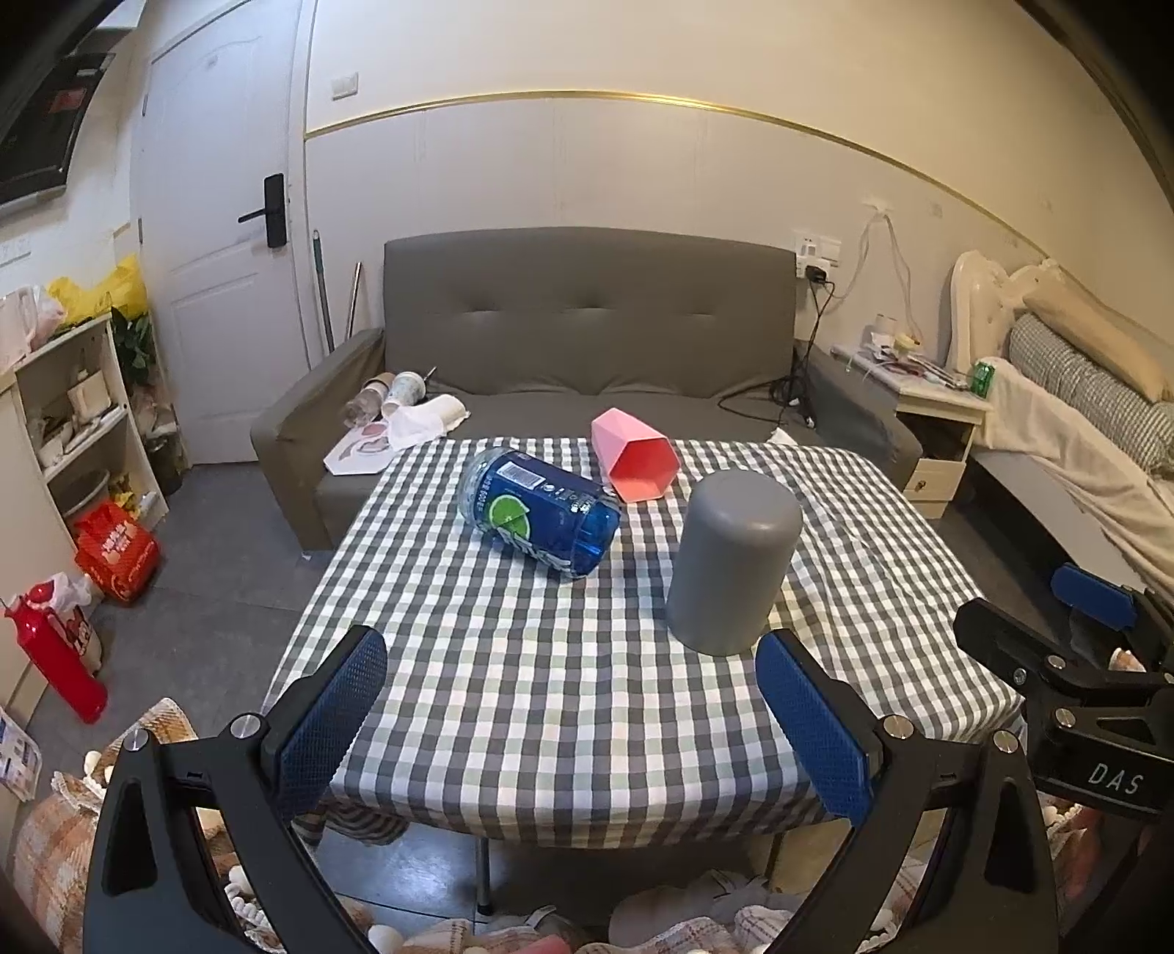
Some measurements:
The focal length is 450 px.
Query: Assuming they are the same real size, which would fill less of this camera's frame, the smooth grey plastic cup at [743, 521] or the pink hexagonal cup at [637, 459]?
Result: The pink hexagonal cup.
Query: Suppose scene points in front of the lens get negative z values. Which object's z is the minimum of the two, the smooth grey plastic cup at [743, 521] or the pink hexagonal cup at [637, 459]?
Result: The pink hexagonal cup.
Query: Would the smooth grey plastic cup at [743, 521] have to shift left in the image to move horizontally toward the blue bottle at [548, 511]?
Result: Yes.
